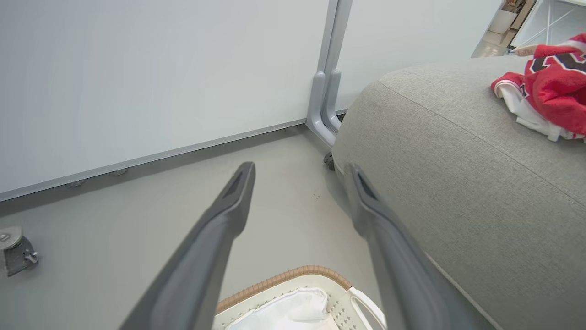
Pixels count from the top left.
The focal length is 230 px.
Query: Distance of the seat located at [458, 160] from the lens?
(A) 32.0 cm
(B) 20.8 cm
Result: (A)
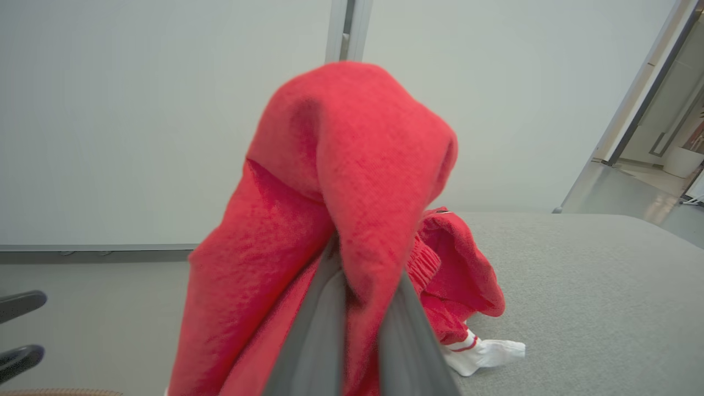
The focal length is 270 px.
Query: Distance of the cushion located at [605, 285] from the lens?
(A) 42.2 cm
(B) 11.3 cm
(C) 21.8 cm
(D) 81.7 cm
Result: (A)
